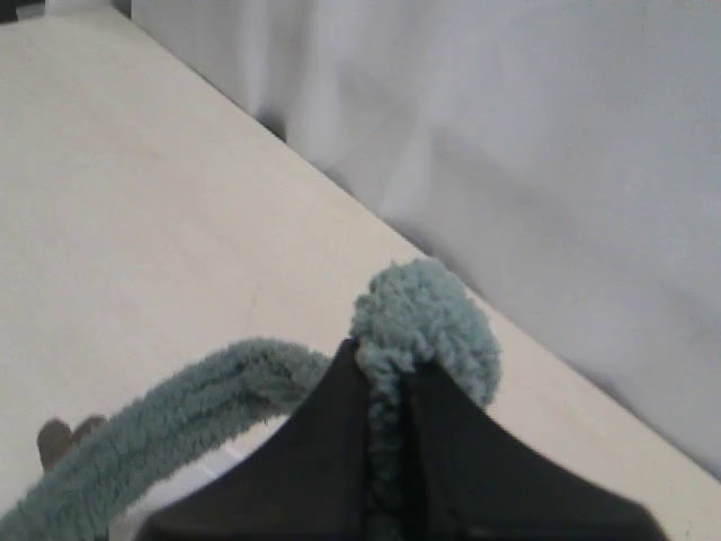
What depth does the camera see the surface at (411, 324) at in centimeters? Say it as you would aloud. Eleven centimetres
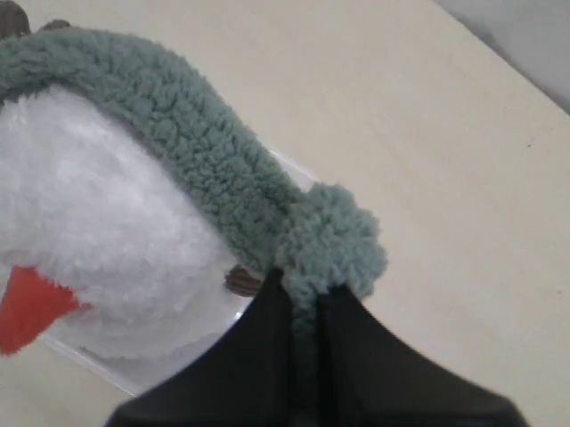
What depth does the camera see the surface at (471, 239) at in centimeters? Say it as you would aloud. Thirty-six centimetres
